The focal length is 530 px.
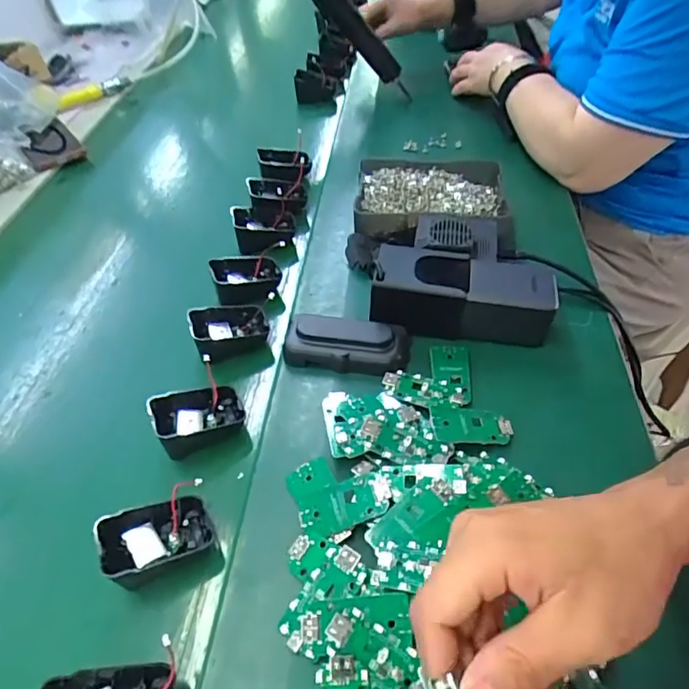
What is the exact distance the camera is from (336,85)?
3.071 ft

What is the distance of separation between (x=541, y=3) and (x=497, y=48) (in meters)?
0.206

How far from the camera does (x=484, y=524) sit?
0.719ft

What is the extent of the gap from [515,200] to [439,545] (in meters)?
0.398

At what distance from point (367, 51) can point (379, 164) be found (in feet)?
0.951

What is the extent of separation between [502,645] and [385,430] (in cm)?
19.6

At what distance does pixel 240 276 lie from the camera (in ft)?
1.779

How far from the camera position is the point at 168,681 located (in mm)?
299

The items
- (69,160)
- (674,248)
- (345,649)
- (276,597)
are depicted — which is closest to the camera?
(345,649)

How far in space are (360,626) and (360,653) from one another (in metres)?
0.014

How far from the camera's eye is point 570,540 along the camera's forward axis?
8.40 inches

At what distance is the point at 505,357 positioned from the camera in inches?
18.43

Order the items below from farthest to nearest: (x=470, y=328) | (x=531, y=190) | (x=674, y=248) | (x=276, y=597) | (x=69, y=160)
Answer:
(x=69, y=160) > (x=674, y=248) > (x=531, y=190) > (x=470, y=328) > (x=276, y=597)

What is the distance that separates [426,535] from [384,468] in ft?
0.181

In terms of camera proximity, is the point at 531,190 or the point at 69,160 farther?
the point at 69,160

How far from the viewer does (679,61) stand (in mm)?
546

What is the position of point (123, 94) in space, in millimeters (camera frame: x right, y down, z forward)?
(-408, -463, 981)

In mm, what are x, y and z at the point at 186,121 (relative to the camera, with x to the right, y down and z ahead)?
(-343, -485, 1154)

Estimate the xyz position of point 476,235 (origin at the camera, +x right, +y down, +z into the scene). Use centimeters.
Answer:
(12.9, -10.7, 51.7)

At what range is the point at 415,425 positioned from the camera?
39.7 cm

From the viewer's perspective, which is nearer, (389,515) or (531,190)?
(389,515)

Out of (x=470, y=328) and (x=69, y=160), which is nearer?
(x=470, y=328)

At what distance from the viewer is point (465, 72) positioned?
0.809 m
